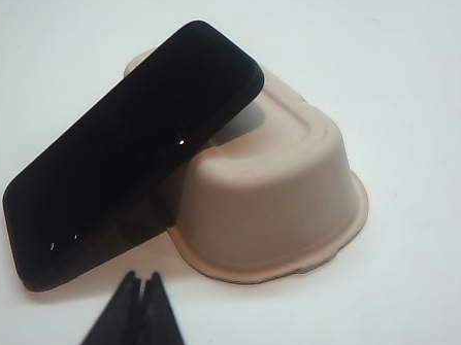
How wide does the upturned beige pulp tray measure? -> Maybe 3.4 inches.
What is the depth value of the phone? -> It's about 9.8 inches away.
